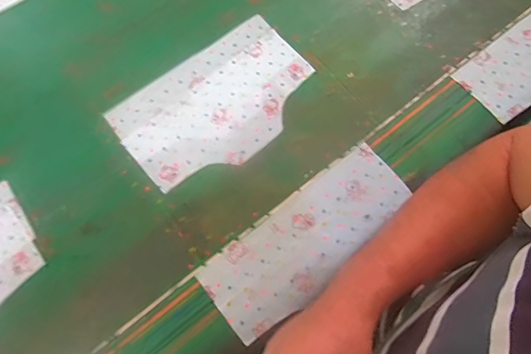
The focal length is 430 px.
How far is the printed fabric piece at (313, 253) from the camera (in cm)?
63.2
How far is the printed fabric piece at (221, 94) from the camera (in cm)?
72.7
